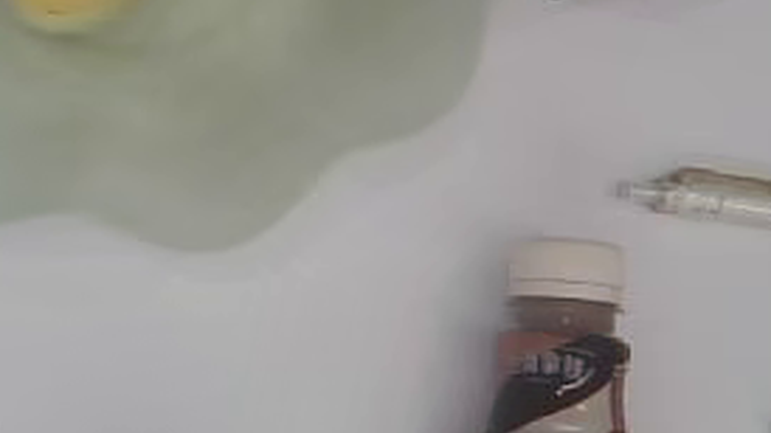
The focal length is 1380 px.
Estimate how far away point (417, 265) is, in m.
0.423
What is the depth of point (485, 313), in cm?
42.3
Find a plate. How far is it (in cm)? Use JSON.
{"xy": [313, 23], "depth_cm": 42.1}
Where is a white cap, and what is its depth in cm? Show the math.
Pixel: (555, 268)
Edge pixels: (510, 265), (622, 274)
Span in the image = √((622 - 510)² + (274 - 265)²) = 112 px
Real span ≈ 3.1 cm
Distance from the camera = focal length · real span / span in the image = 1380 · 3.1 / 112 = 38.2 cm
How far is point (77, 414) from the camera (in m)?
0.409
